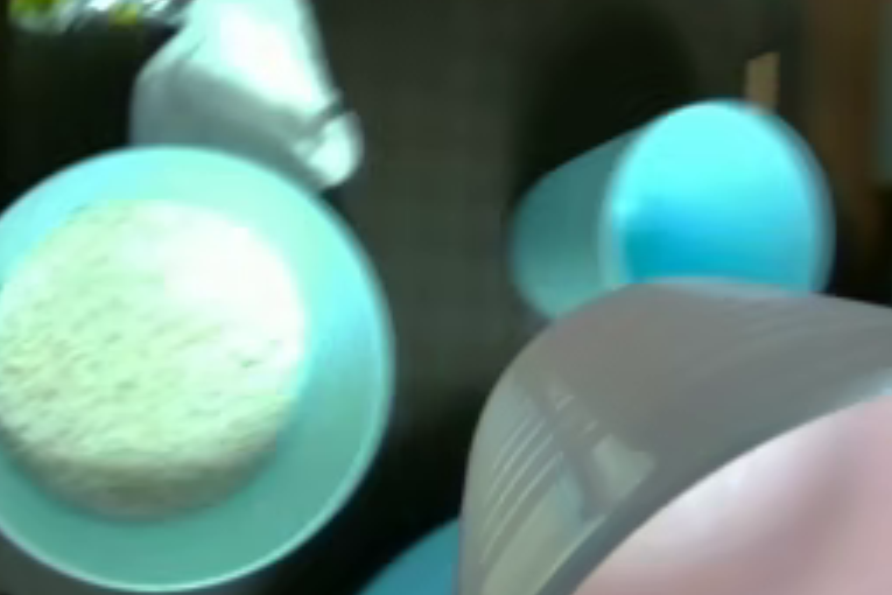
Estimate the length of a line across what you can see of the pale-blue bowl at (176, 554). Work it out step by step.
Physical span ≈ 12.2 cm
Edge pixels: (167, 148), (167, 589)
Span in the image = 589 − 148 = 441 px
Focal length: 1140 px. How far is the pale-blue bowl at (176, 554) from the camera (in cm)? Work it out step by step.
Depth = focal length × physical span / span in the image = 1140 × 12.2 / 441 = 31.5 cm
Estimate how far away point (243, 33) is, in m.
0.342
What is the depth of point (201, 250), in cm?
34.0
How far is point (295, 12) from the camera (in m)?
0.349
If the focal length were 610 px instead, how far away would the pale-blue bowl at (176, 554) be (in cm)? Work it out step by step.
Depth = focal length × physical span / span in the image = 610 × 12.2 / 441 = 16.9 cm
